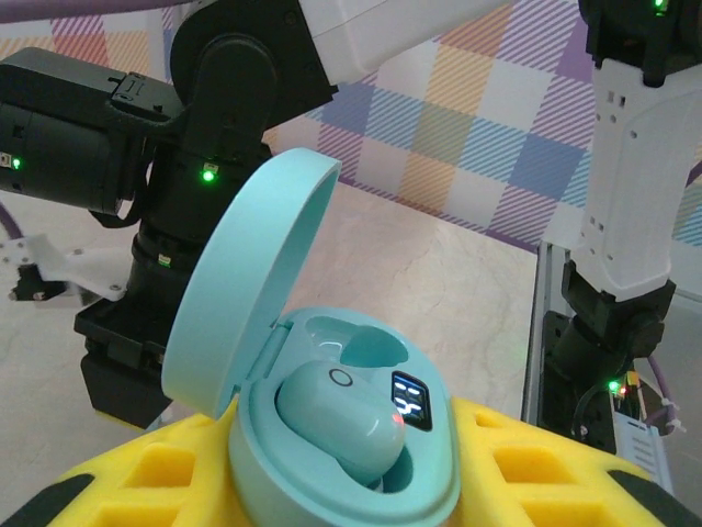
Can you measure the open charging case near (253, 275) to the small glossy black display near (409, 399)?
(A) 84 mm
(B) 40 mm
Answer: B
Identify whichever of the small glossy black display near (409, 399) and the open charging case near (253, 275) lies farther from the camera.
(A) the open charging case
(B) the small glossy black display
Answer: B
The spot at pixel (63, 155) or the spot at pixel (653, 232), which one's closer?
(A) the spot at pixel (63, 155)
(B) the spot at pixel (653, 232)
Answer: A
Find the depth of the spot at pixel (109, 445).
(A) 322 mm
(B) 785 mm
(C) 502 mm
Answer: A
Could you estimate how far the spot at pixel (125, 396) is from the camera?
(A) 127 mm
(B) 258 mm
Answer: B
